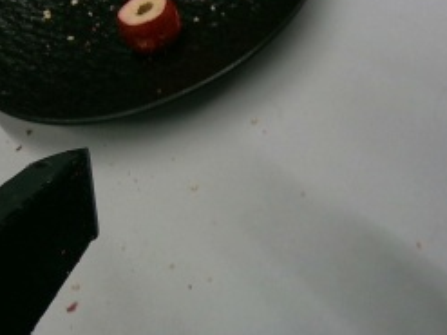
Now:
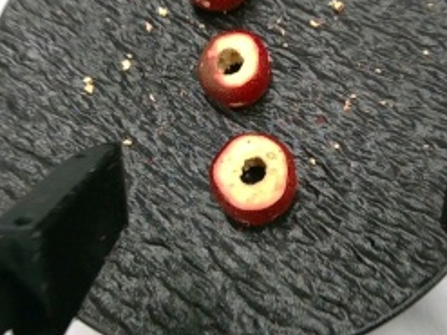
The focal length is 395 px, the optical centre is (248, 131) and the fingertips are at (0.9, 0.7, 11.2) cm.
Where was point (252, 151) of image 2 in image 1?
[144, 0]
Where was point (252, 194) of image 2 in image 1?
[142, 18]
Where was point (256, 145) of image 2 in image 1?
out of view
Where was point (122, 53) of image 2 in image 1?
out of view
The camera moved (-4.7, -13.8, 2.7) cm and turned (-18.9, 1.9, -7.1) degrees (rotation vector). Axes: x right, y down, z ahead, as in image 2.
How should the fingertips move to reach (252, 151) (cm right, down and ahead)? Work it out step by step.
Same point in image 1: (144, 0)
Lens distortion: small
With the camera's turn undone = (144, 0) rotated by (18.9, -1.9, 7.1) degrees = (137, -188)
Parallax in y = -188 - 151 = -339 px
Pixels from centre = -188 - 131 = -319 px
Depth = (focal length × move down - pixels from centre × move ahead) / parallax = (395 × (-13.8) - (-319) × 2.7) / (-339) = (-5451 - (-861.3)) / (-339) = -4589.7 / (-339) = 13.5 cm
Right of the camera = (x - centre x) × depth / focal length = (252 - 248) × 13.5 / 395 = 0.1 cm
Down from the camera = (y - centre y) × depth / focal length = (151 - 131) × 13.5 / 395 = 0.7 cm
Offset = (right, down, depth) - fingertips = (0.1, 0.7, 13.5) - (0.9, 0.7, 11.2) = (-0.8, 0.0, 2.3) cm
Between the fingers? no
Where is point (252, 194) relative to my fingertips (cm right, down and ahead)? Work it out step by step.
Same point in image 1: (142, 18)
Lens distortion: small
With the camera's turn undone = (142, 18) rotated by (18.9, -1.9, 7.1) degrees = (134, -163)
Parallax in y = -163 - 194 = -357 px
Pixels from centre = -163 - 131 = -294 px
Depth = (focal length × move down - pixels from centre × move ahead) / parallax = (395 × (-13.8) - (-294) × 2.7) / (-357) = (-5451 - (-793.8)) / (-357) = -4657.2 / (-357) = 13.0 cm
Right of the camera = (x - centre x) × depth / focal length = (252 - 248) × 13.0 / 395 = 0.1 cm
Down from the camera = (y - centre y) × depth / focal length = (194 - 131) × 13.0 / 395 = 2.1 cm
Offset = (right, down, depth) - fingertips = (0.1, 2.1, 13.0) - (0.9, 0.7, 11.2) = (-0.8, 1.4, 1.8) cm
Between the fingers? no
